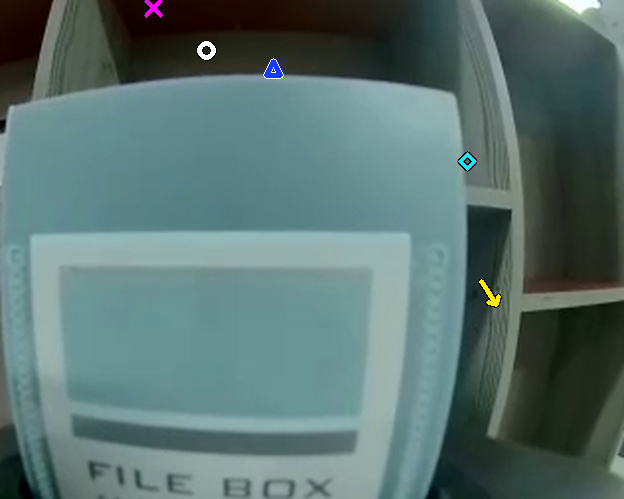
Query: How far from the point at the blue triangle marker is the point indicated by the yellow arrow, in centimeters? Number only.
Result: 28.9
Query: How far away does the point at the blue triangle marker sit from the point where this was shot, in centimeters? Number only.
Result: 28.6
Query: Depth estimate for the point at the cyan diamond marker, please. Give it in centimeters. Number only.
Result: 22.8
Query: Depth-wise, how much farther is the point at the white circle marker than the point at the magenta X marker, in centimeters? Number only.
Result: 5.2
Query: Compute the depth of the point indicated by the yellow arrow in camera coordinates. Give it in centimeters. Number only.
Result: 19.7
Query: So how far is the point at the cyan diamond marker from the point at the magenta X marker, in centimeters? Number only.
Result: 31.1
